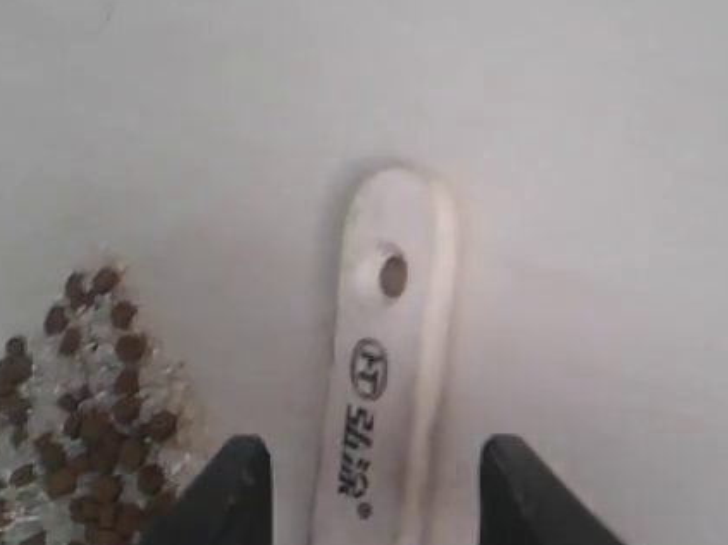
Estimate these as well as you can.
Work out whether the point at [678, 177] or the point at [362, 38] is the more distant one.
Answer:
point at [362, 38]
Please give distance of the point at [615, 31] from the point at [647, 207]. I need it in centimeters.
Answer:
3.5
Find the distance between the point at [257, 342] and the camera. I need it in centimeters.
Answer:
21.7
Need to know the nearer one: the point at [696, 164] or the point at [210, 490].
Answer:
point at [210, 490]
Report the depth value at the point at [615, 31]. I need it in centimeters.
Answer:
16.5
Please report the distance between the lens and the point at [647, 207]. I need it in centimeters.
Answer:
15.9
